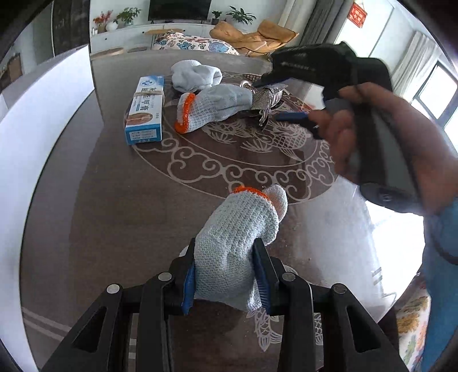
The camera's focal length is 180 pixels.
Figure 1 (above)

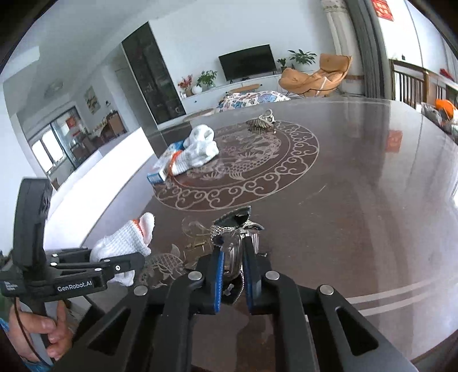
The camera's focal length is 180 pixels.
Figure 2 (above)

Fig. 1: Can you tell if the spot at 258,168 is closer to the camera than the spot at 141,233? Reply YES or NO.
NO.
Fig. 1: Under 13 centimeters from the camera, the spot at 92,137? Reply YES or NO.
NO.
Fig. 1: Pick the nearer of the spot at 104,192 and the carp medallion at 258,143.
The spot at 104,192.
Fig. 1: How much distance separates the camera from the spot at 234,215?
10.7 centimeters.
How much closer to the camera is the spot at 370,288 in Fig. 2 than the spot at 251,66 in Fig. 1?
27.6 centimeters.
